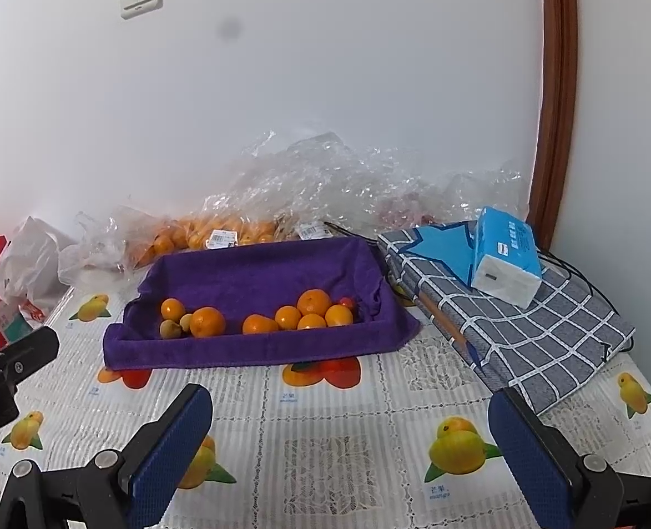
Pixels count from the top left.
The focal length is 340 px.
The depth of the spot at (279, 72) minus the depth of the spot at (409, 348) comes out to 17.3 cm.
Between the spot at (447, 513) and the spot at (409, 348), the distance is 19.4 cm.
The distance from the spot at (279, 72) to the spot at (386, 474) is 61.6 cm.
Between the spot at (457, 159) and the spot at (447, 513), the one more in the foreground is the spot at (447, 513).
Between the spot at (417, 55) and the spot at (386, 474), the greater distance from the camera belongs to the spot at (417, 55).
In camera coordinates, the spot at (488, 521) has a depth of 18.9 cm.
